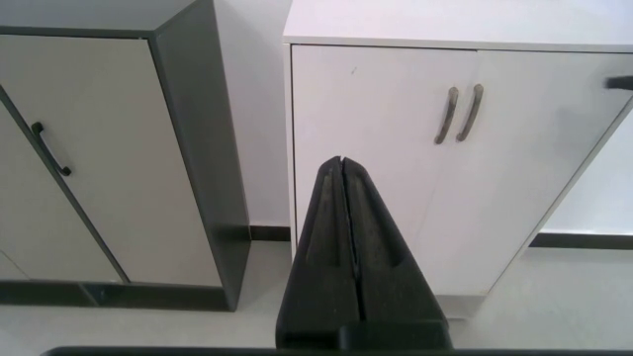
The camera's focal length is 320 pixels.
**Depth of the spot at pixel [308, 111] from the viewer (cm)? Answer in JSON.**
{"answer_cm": 46.6}

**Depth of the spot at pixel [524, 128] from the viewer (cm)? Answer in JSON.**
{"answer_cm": 47.1}

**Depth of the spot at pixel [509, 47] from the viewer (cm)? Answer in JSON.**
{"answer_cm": 40.4}

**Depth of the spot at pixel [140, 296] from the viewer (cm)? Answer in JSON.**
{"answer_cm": 84.2}

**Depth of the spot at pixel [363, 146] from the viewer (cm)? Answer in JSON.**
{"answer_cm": 50.4}

